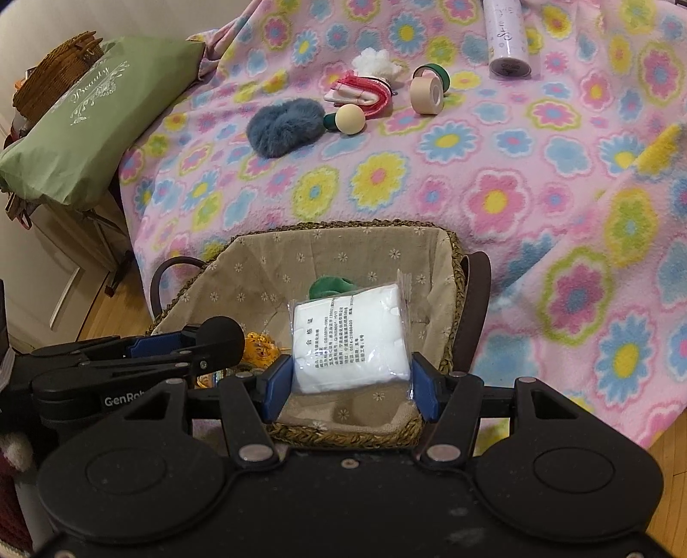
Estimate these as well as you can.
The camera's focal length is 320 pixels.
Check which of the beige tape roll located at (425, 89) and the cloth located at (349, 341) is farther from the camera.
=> The beige tape roll.
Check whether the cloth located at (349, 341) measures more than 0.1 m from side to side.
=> No.
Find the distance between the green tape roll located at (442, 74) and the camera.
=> 0.334 m.
